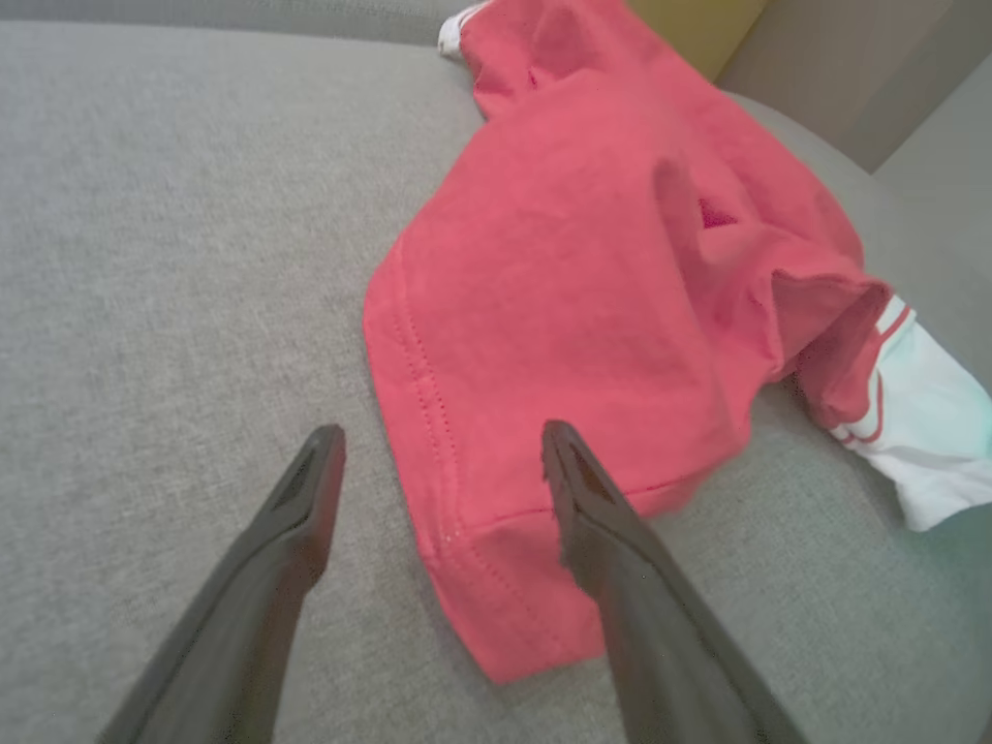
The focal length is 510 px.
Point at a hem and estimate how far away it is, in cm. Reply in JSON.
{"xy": [426, 414], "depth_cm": 13.7}
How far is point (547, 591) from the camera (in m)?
0.113
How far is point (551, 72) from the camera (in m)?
0.265
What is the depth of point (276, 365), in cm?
14.7
